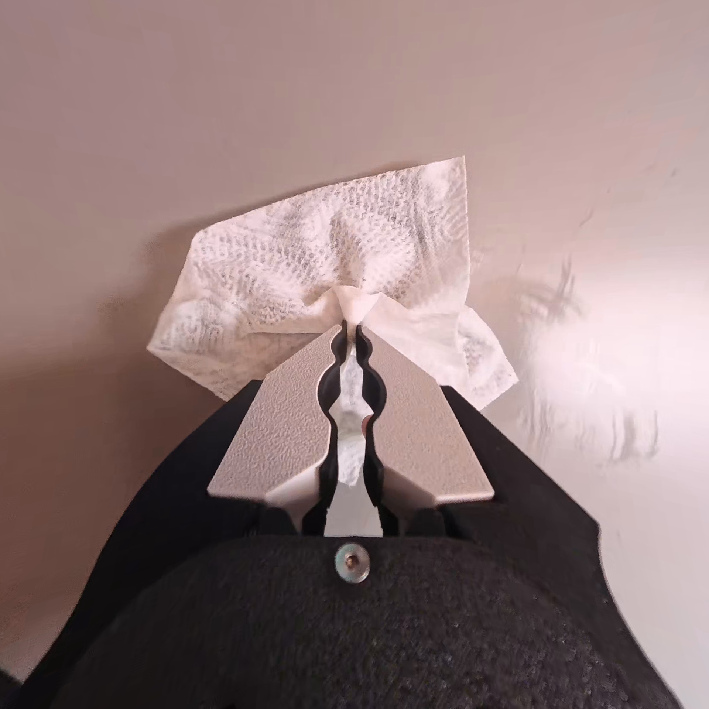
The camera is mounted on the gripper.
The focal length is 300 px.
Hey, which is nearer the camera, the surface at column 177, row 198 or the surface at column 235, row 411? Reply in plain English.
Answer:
Between the surface at column 177, row 198 and the surface at column 235, row 411, the lens is nearest to the surface at column 235, row 411.
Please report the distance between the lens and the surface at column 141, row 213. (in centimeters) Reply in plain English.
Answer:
Looking through the camera, the surface at column 141, row 213 is about 14.4 cm away.
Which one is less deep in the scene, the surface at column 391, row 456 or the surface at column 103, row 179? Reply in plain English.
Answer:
When the surface at column 391, row 456 and the surface at column 103, row 179 are compared by distance to the camera, the closer is the surface at column 391, row 456.
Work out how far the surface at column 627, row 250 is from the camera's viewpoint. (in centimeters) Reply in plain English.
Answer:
Seen from the camera, the surface at column 627, row 250 lies at a depth of 15.7 cm.
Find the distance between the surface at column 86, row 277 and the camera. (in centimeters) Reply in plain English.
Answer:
The surface at column 86, row 277 appears at a camera distance of 14.6 cm.
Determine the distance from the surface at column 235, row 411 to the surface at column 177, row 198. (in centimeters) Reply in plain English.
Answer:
The surface at column 235, row 411 and the surface at column 177, row 198 are 12.1 cm apart.
